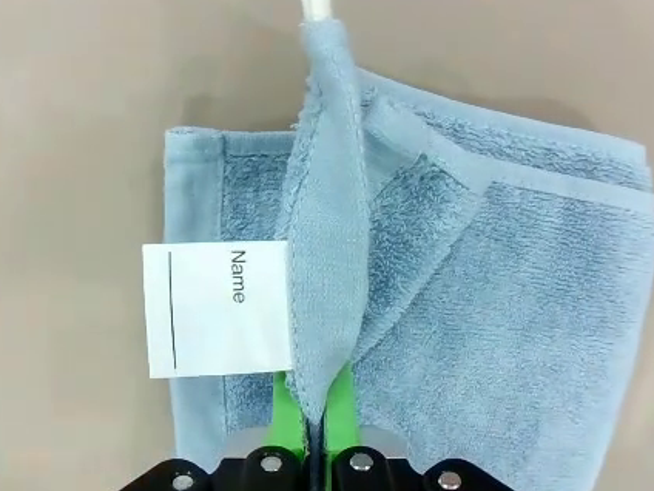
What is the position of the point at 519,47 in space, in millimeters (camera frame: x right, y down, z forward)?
(69, -70, 182)

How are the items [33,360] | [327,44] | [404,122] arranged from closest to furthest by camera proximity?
[327,44]
[404,122]
[33,360]

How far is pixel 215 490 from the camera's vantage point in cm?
10.3

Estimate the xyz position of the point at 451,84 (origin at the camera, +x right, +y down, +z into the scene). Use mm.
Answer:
(43, -55, 182)

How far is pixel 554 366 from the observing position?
0.19m

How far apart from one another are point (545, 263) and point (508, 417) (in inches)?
2.27

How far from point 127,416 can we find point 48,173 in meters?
0.10

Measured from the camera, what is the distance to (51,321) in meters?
0.19

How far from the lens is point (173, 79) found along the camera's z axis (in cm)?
17.2

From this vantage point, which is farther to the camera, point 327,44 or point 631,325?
point 631,325

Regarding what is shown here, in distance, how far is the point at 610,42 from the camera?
184 mm

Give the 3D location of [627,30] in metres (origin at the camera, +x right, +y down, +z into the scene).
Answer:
(0.117, -0.082, 0.184)

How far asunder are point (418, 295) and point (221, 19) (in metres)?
0.11

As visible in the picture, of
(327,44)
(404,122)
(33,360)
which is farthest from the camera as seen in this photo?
(33,360)

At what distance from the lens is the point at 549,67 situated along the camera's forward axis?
184 millimetres

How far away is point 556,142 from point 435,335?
0.248 ft

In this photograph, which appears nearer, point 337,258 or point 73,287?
point 337,258

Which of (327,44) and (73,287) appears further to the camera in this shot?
(73,287)

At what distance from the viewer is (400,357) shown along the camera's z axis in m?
0.18

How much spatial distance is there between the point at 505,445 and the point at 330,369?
9.8 cm

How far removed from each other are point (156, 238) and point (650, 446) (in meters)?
0.24

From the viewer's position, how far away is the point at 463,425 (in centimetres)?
18.8

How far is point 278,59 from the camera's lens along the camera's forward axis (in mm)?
175
